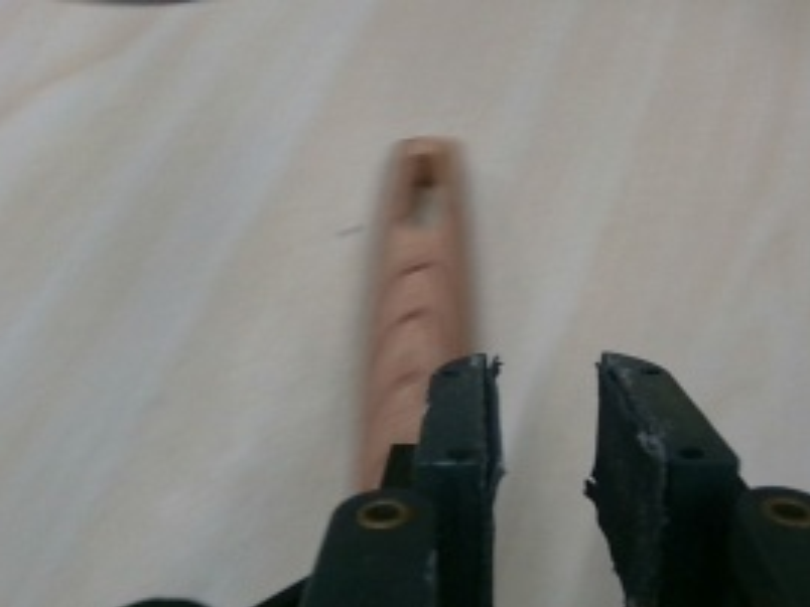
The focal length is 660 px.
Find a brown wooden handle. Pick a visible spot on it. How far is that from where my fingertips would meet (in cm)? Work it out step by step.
Where the fingertips would meet: pixel (548, 406), depth ~ 11.4 cm
Brown wooden handle: pixel (415, 303), depth ~ 14.8 cm
Ahead = object depth - fingertip depth = 14.8 - 11.4 = 3.4 cm
Right of the fingertips ~ -2.7 cm
Down from the fingertips ~ -2.1 cm
Distance = sqrt(ahead**2 + right**2 + down**2) = sqrt(3.4**2 + (-2.7)**2 + (-2.1)**2) = 4.8 cm
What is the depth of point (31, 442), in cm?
14.2
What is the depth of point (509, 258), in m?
0.17
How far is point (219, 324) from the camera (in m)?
0.15
